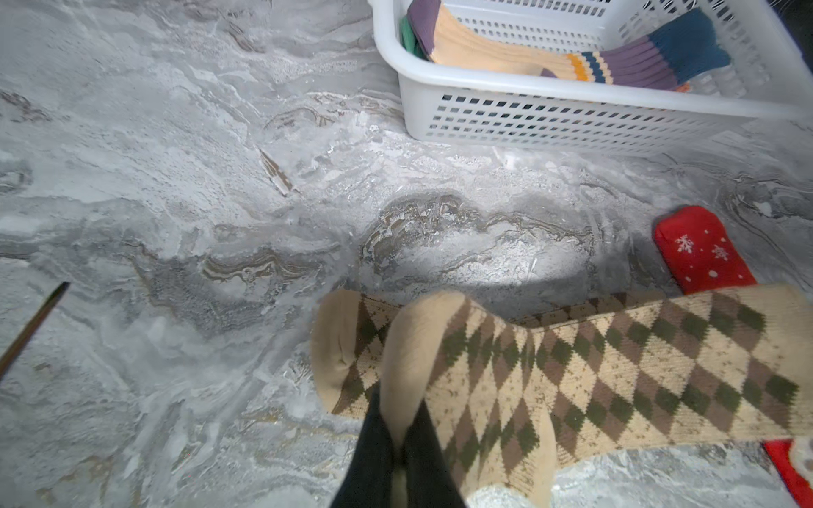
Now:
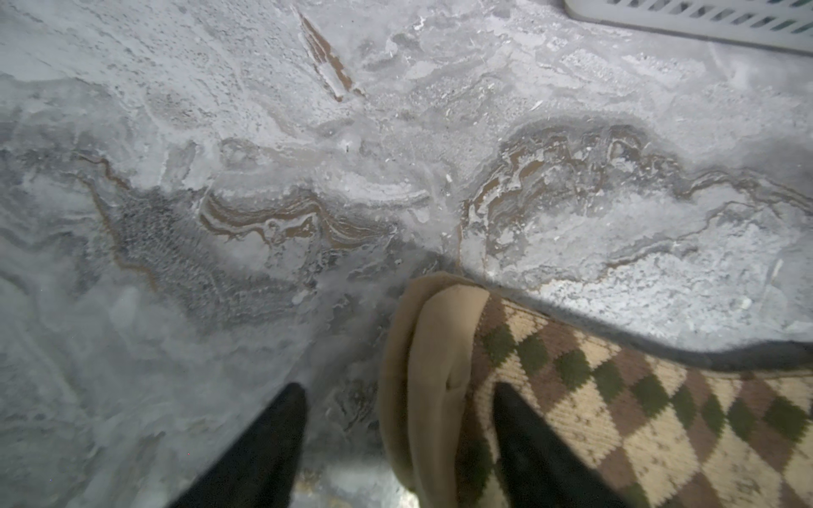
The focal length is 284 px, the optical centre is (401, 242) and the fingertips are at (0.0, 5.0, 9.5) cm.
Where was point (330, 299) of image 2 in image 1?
[284, 309]
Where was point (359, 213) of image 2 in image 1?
[299, 259]
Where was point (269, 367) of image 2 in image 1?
[248, 352]
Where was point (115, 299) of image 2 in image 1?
[151, 325]
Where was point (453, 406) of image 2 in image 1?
[345, 358]
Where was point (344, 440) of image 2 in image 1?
[295, 388]
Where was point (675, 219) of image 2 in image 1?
[478, 242]
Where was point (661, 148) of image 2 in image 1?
[469, 205]
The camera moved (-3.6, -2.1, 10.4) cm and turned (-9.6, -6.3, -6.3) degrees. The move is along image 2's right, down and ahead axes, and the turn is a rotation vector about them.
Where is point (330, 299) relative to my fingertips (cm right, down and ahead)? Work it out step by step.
Same point in image 1: (284, 309)
Lens distortion: small
Corrected for the turn = (284, 309) rotated by (9.6, 6.3, 6.3) degrees = (317, 248)
Disparity in y = 248 - 299 = -51 px
Pixels from centre = 248 - 242 = 6 px
Depth = (focal length * move down - pixels from centre * move ahead) / disparity = (284 * (-2.1) - 6 * 10.4) / (-51) = (-596.4 - 62.4) / (-51) = -658.8 / (-51) = 12.9 cm
Right of the camera = (x - centre x) * depth / focal length = (330 - 401) * 12.9 / 284 = -3.2 cm
Down from the camera = (y - centre y) * depth / focal length = (299 - 242) * 12.9 / 284 = 2.6 cm
Offset = (right, down, depth) - fingertips = (-3.2, 2.6, 12.9) - (0.0, 5.0, 9.5) = (-3.2, -2.4, 3.4) cm
Between the fingers? no
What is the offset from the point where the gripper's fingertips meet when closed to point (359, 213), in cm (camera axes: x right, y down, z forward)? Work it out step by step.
Same point in image 1: (299, 259)
Lens distortion: small
Corrected for the turn = (299, 259) rotated by (9.6, 6.3, 6.3) degrees = (334, 202)
Disparity in x = 334 - 359 = -25 px
Pixels from centre = 334 - 401 = -67 px
Depth = (focal length * move right - pixels from centre * move ahead) / disparity = (284 * (-3.6) - (-67) * 10.4) / (-25) = (-1022.4 - (-696.8)) / (-25) = -325.6 / (-25) = 13.0 cm
Right of the camera = (x - centre x) * depth / focal length = (359 - 401) * 13.0 / 284 = -1.9 cm
Down from the camera = (y - centre y) * depth / focal length = (213 - 242) * 13.0 / 284 = -1.3 cm
Offset = (right, down, depth) - fingertips = (-1.9, -1.3, 13.0) - (0.0, 5.0, 9.5) = (-1.9, -6.3, 3.5) cm
Between the fingers? no
